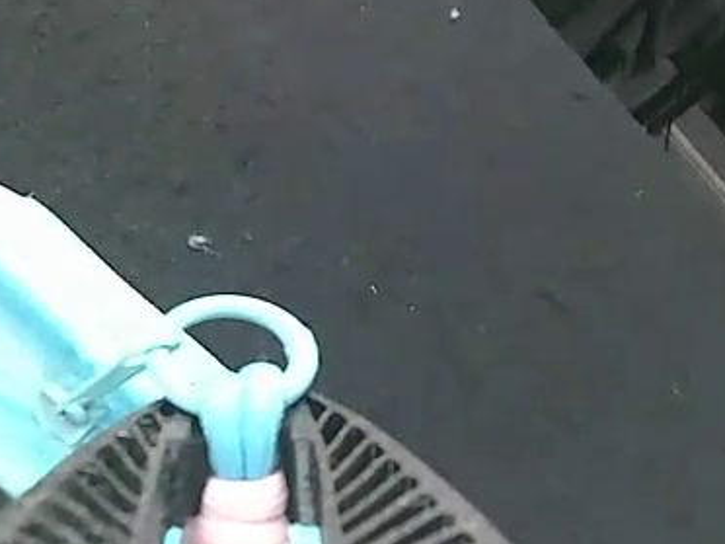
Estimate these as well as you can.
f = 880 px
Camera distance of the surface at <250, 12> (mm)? It's 412 mm away.
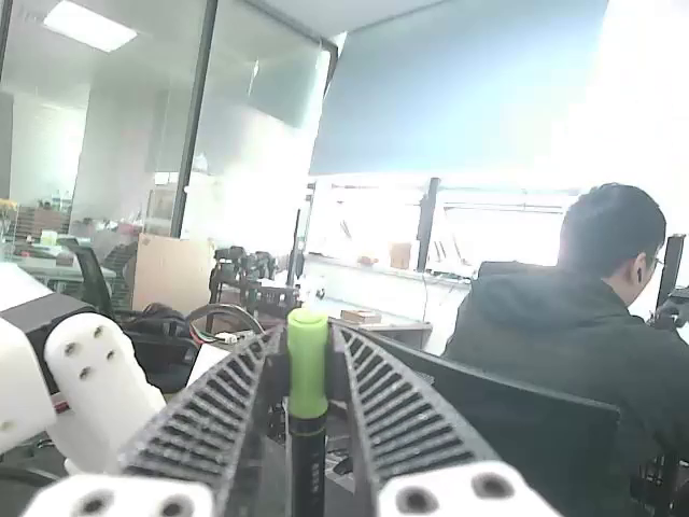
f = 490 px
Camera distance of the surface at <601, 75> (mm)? It's 2275 mm away.
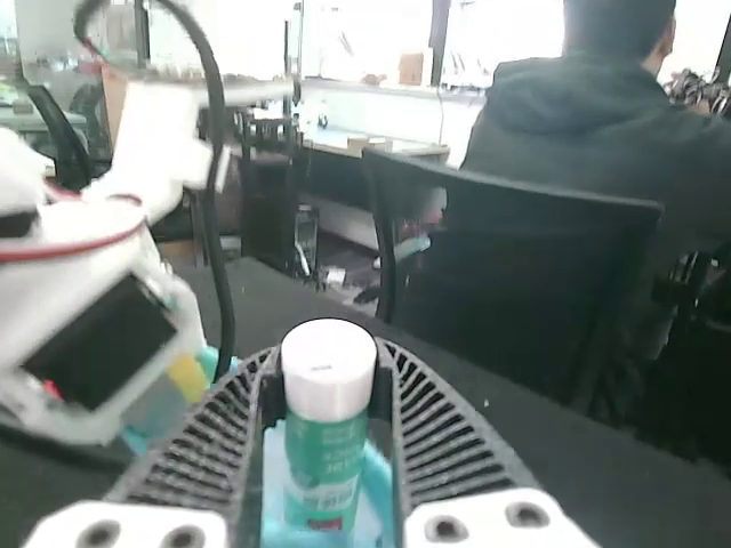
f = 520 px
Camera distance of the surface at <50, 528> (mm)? It's 69 mm away.
